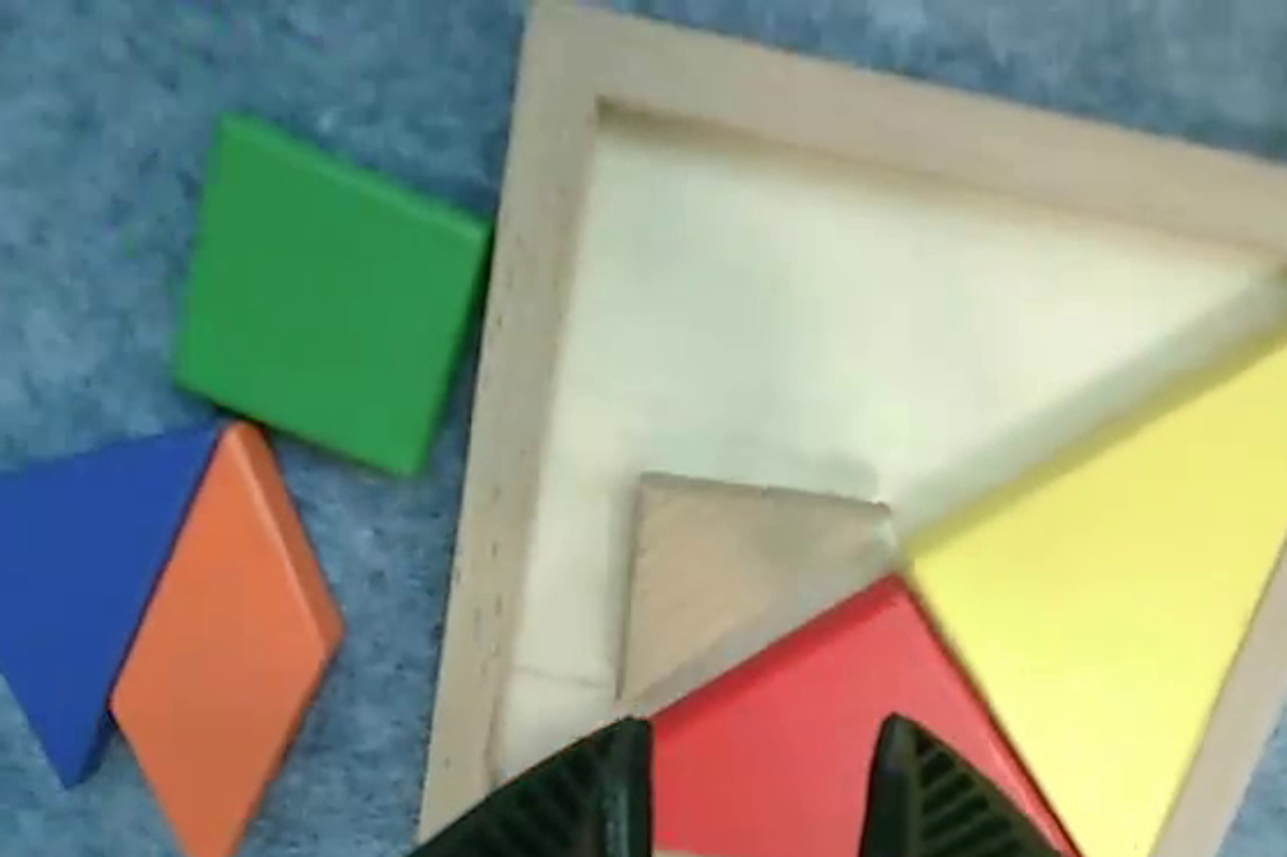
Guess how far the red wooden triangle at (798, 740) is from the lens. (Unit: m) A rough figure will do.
Around 0.15 meters
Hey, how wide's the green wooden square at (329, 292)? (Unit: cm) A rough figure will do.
Around 4 centimeters
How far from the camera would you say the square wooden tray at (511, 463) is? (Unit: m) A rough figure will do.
Around 0.14 meters
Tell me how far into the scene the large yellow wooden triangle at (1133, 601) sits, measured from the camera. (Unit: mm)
Around 144 millimeters
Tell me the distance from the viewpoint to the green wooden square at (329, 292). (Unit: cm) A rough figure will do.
Around 13 centimeters
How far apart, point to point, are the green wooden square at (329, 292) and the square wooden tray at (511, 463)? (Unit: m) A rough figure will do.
Around 0.03 meters
